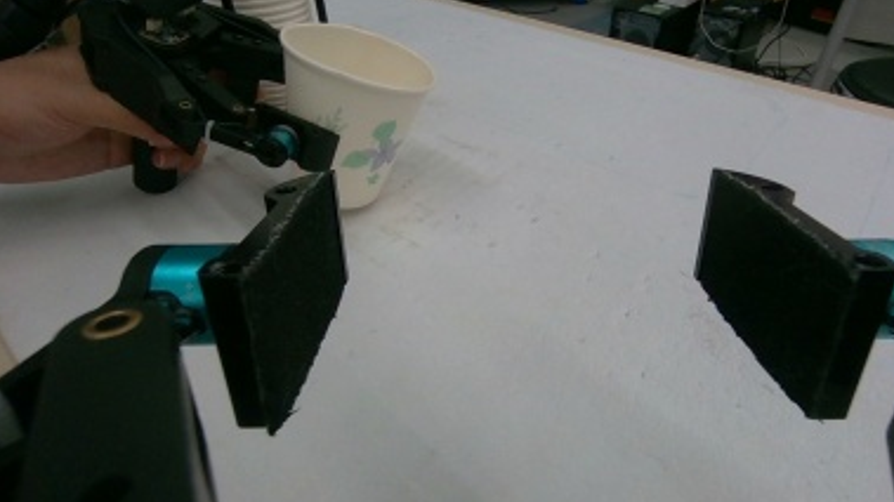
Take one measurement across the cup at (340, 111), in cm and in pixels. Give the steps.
Physical size: about 6.2 cm
Edges: (287, 85), (401, 141)
Apparent size = sqrt((401 - 287)^2 + (141 - 85)^2) = 127 px
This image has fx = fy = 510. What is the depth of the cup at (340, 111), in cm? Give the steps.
Distance from the camera = focal length * physical size / apparent size = 510 * 6.2 / 127 = 24.9 cm
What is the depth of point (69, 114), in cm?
25.0
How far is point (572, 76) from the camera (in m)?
0.453
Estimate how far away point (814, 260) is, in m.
0.079
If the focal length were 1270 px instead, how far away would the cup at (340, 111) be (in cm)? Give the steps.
Distance from the camera = focal length * physical size / apparent size = 1270 * 6.2 / 127 = 62.0 cm
